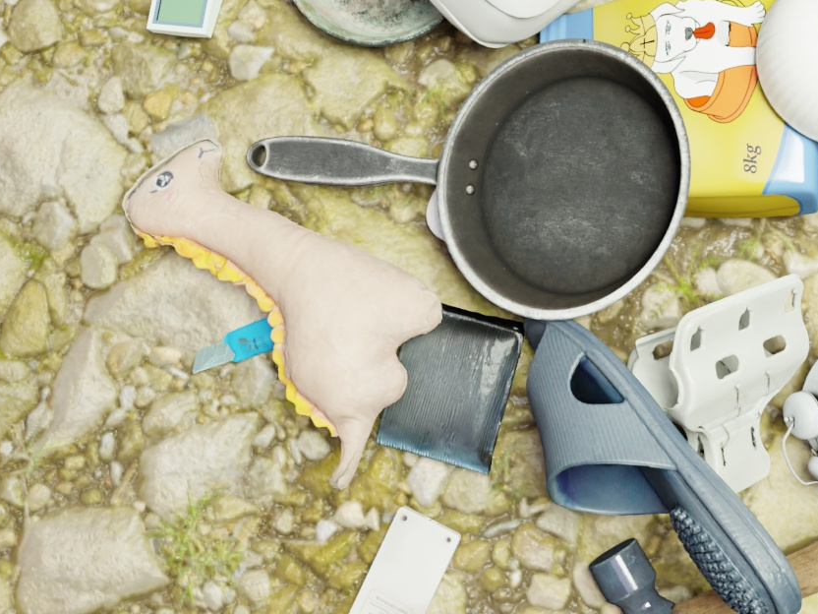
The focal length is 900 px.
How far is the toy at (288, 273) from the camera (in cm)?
65.4
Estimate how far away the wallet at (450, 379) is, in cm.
66.8
